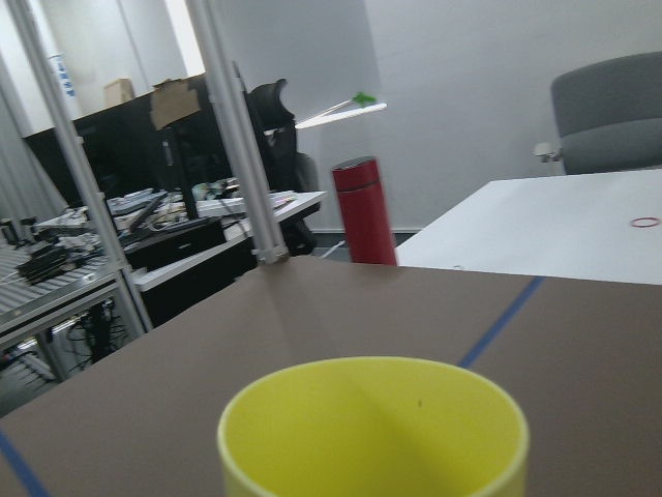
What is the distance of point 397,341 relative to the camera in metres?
0.44

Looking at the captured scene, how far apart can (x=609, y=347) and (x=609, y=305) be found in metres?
0.06

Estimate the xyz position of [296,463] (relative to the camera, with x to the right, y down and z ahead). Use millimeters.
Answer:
(-10, 62, 139)

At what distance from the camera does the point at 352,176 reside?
24.65 inches

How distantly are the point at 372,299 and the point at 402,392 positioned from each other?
1.311 feet

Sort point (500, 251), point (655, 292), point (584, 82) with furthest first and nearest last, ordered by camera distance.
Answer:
point (584, 82)
point (500, 251)
point (655, 292)

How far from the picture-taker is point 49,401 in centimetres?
52.7

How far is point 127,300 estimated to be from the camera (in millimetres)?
1347

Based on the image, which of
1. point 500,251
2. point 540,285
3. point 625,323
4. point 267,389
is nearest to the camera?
point 267,389

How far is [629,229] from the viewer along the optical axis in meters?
0.78

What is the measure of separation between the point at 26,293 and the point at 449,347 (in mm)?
1334

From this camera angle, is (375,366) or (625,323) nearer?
(375,366)

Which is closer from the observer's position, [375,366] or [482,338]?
[375,366]

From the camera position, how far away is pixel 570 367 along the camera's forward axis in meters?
0.35

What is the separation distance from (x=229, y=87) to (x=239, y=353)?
41.4 centimetres

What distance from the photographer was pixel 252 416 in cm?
13.3

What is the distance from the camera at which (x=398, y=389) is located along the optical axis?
146mm

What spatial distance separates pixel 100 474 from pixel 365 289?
0.33 meters

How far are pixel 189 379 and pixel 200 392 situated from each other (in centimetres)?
3.7

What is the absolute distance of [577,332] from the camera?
380mm

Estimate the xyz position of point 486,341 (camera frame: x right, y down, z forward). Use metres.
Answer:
(0.133, 0.078, 0.411)

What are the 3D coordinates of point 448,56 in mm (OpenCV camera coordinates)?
(486, -805, 1991)

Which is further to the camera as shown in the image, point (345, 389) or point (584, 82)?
point (584, 82)
